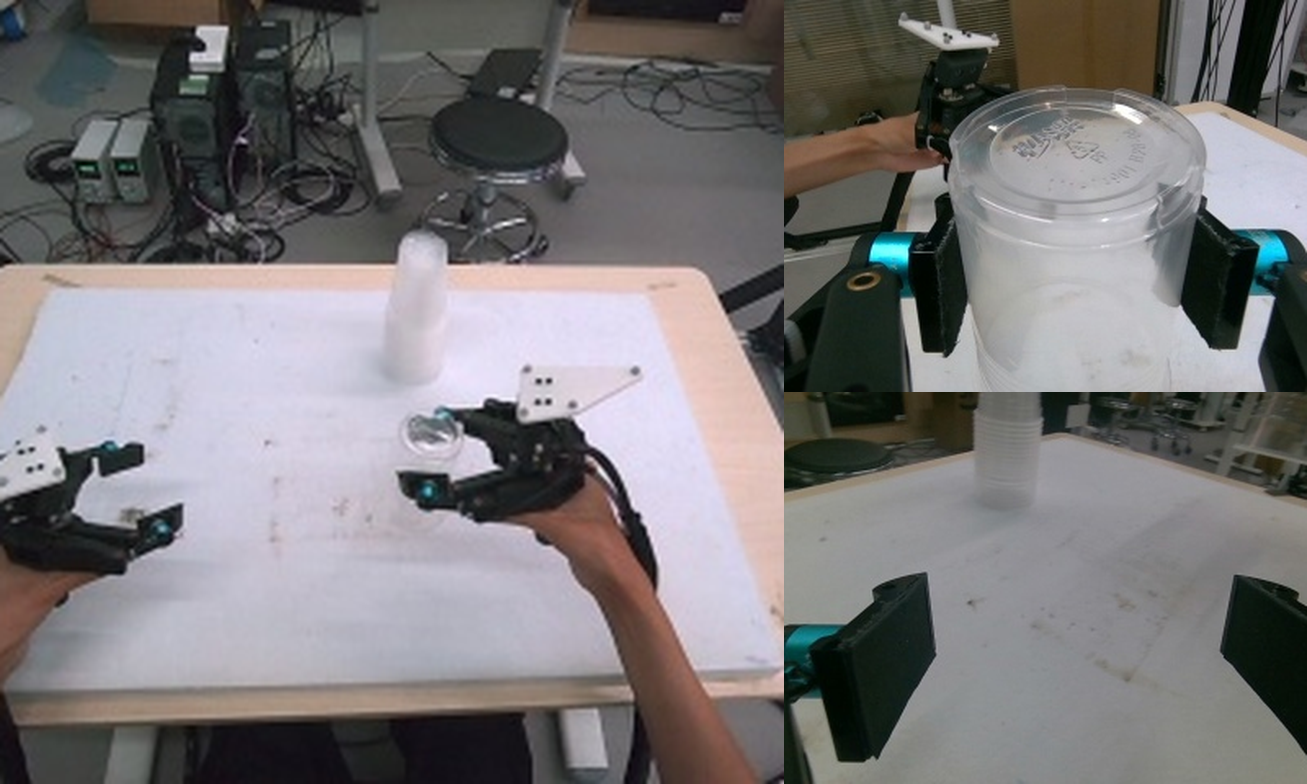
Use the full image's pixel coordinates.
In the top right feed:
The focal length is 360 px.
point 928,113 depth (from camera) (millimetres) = 318
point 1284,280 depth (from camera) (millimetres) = 68
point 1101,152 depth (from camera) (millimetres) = 78
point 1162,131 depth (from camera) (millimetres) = 83
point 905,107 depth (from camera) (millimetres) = 2371
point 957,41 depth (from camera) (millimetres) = 315
